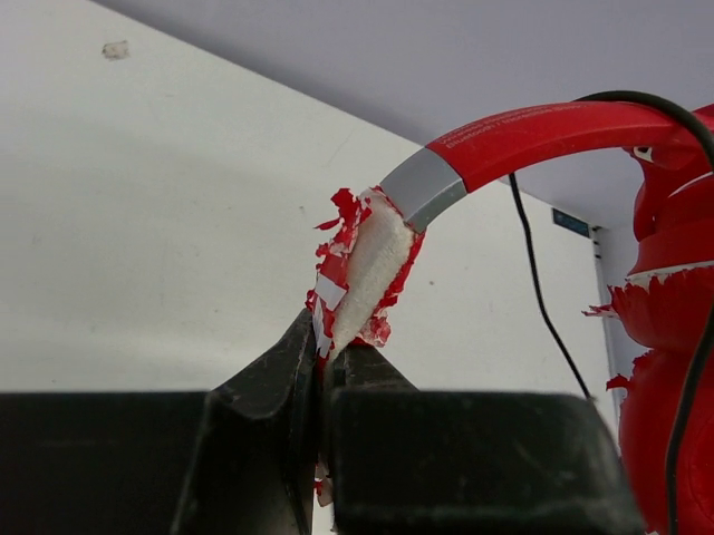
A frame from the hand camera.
The scene depth at the point at (382, 49) is 0.51m.
The distance between the lens and the headband at (524, 128) is 0.09m.
Along the optical axis, the point at (319, 87) is offset behind the point at (214, 339) by 0.13m.
The range from the camera to the point at (653, 487) is 0.14m.
The range from the camera to the grey segment at (422, 187) is 0.09m.
As far as I can tell, the point at (288, 203) is 0.53m from the camera.
